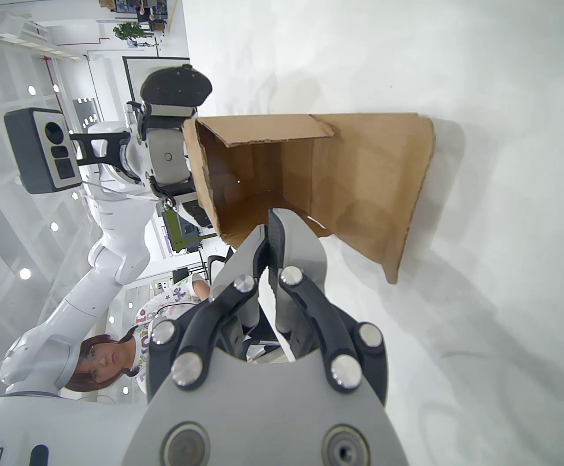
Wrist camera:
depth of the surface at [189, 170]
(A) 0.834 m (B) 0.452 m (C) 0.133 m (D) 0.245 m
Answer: (D)
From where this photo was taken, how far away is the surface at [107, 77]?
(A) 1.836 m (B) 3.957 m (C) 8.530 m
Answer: (B)
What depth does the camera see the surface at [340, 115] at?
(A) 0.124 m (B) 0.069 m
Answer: (A)
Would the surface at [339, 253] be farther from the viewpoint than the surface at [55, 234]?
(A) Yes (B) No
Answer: (B)
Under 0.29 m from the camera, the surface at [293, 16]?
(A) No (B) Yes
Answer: (B)
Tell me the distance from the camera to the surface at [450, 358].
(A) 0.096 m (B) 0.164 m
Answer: (A)
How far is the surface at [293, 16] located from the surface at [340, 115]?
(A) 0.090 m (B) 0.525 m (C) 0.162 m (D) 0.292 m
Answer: (A)
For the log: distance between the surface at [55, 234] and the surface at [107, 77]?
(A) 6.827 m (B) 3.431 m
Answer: (B)
